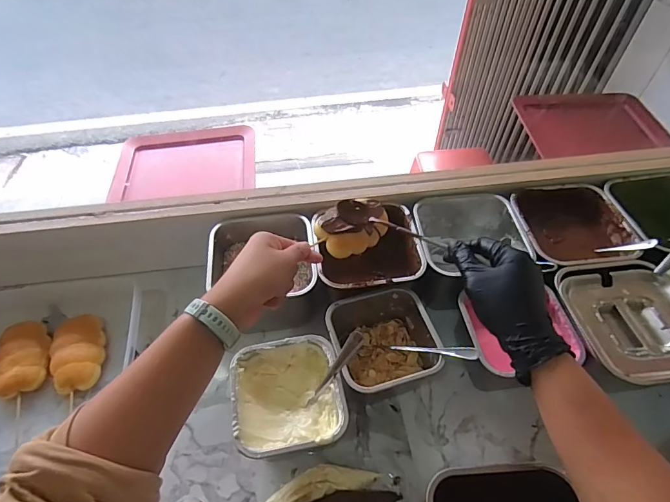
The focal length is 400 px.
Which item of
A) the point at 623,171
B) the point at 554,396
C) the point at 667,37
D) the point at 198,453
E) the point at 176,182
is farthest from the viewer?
the point at 667,37

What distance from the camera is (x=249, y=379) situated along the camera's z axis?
0.465 metres

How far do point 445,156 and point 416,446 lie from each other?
1.191 m

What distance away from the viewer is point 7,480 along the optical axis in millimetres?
249

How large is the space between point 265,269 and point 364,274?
0.242m

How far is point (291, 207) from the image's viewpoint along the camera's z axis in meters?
0.579

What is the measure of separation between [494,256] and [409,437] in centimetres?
25.6

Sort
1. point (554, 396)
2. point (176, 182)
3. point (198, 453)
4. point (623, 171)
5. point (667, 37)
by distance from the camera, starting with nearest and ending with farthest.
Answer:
point (554, 396)
point (198, 453)
point (623, 171)
point (176, 182)
point (667, 37)

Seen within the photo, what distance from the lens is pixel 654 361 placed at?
0.439 metres

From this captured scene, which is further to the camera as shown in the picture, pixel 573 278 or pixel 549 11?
pixel 549 11

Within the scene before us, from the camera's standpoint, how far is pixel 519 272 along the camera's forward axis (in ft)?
1.159

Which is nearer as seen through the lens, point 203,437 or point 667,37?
point 203,437

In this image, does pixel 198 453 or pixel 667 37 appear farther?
pixel 667 37

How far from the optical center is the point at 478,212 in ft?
1.980

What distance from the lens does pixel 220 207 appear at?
1.854 feet

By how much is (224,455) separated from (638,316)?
50.9 cm

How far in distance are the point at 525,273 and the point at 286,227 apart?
33.4 cm

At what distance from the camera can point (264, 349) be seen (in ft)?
1.553

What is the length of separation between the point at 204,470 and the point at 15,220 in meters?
0.430

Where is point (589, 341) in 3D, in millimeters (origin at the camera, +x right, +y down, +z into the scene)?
(278, 100, 457)

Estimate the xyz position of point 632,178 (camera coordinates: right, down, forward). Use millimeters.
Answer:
(444, -109, 623)

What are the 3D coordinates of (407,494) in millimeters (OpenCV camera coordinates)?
(78, 269, 452)

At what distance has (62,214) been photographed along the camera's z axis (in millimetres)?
564
